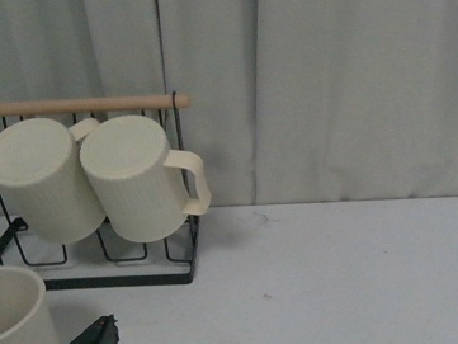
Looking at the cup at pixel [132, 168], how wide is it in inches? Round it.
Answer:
3
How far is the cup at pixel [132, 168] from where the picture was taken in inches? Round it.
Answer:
16
